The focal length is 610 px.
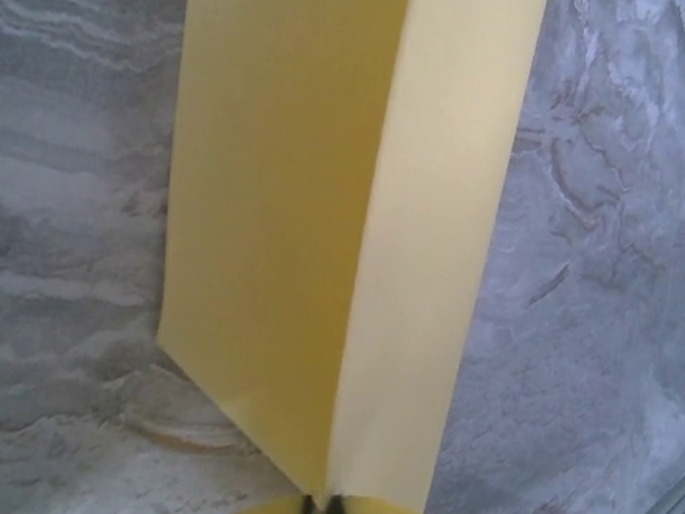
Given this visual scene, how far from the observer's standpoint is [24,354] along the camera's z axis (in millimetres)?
84

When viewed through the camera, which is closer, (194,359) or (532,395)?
(194,359)

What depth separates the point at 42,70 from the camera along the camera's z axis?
0.252 feet

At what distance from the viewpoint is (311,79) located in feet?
0.27

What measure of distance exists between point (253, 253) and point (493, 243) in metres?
0.10

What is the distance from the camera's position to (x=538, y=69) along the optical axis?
160 mm

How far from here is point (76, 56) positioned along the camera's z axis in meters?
0.08

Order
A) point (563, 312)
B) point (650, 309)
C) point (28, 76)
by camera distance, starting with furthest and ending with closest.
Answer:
point (650, 309)
point (563, 312)
point (28, 76)

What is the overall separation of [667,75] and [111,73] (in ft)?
0.67

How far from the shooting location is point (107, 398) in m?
0.10

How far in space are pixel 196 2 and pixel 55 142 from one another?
28mm

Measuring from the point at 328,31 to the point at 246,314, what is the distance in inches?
1.64

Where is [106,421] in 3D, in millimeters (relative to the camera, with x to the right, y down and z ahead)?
(-39, 27, 96)

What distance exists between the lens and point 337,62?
0.08 metres

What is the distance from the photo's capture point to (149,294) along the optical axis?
9.6 centimetres

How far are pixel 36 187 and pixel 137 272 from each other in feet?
0.07

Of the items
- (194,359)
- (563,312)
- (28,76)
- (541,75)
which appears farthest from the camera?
(563,312)

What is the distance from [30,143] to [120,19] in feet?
0.07

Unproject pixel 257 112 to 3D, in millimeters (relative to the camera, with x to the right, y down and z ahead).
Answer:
(-12, -20, 85)

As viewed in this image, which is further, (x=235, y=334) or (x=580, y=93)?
(x=580, y=93)

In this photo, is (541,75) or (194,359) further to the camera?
(541,75)

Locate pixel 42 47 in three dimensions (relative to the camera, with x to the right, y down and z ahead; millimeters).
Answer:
(-38, -26, 76)

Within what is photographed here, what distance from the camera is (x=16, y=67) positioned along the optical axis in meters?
0.07
